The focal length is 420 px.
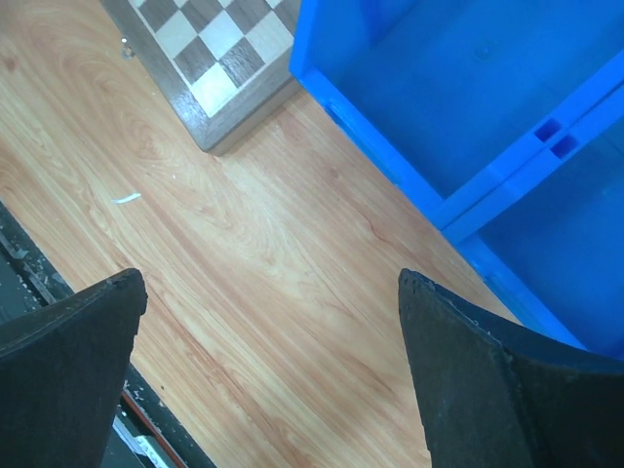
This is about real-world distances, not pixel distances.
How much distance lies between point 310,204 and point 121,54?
23.9 cm

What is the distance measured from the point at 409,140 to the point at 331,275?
12.2cm

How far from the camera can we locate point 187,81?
34.5cm

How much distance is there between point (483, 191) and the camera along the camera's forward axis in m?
0.223

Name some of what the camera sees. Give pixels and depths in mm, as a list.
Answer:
- blue bin [557,127]: 204 mm

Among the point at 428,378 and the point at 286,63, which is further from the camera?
the point at 286,63

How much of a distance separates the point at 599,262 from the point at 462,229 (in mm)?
119

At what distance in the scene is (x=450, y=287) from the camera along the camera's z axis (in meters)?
0.322

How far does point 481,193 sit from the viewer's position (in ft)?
0.738

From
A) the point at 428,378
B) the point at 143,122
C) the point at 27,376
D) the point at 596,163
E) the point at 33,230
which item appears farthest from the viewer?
the point at 33,230

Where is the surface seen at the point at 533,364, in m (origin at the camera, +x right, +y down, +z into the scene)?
(0.036, 0.021, 0.070)

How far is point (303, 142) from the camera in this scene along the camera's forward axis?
13.69 inches

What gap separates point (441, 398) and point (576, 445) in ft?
0.159

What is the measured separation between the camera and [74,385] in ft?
0.321

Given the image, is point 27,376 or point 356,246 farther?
point 356,246

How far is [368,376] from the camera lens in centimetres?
33.7

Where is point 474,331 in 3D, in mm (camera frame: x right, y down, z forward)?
(34, 20, 90)

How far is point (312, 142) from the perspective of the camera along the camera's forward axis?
0.346 metres
